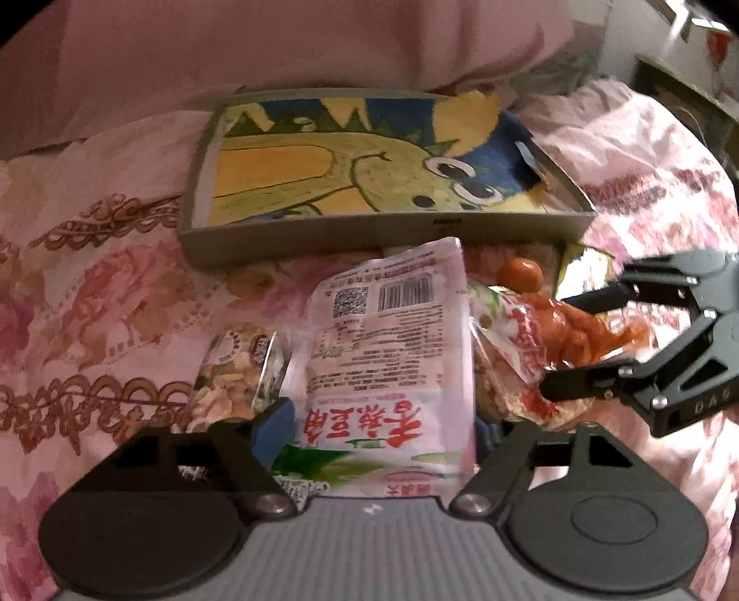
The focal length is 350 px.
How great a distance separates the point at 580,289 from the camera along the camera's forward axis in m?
0.247

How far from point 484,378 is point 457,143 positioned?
0.313m

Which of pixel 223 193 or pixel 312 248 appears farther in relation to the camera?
pixel 223 193

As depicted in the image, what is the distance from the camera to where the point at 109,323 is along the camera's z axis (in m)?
0.177

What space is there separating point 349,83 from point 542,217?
15.12 inches

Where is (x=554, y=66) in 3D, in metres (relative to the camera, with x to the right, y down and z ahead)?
(0.450, -0.631, 0.585)

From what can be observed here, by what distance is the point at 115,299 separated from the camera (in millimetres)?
188

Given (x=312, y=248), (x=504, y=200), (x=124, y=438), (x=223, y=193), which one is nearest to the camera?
(x=124, y=438)

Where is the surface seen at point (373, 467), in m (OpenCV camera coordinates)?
(0.000, 0.055, 0.119)

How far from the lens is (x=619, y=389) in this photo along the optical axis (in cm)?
12.5

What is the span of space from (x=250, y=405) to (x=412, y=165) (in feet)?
0.906

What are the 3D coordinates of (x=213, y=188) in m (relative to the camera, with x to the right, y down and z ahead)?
(-0.141, -0.116, 0.263)

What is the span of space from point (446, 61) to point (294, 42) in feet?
0.803

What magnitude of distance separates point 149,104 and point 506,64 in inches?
23.39

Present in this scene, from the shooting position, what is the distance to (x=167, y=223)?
0.227 meters

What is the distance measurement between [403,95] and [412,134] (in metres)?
0.075

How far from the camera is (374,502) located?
6.0cm

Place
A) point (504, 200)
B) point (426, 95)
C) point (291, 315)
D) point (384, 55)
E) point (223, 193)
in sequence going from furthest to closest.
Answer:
1. point (384, 55)
2. point (426, 95)
3. point (504, 200)
4. point (223, 193)
5. point (291, 315)

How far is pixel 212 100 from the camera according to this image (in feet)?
1.215

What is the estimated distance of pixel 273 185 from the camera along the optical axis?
0.272m

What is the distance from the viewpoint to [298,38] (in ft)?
1.283

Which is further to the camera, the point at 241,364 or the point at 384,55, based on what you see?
the point at 384,55

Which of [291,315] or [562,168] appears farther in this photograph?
[562,168]
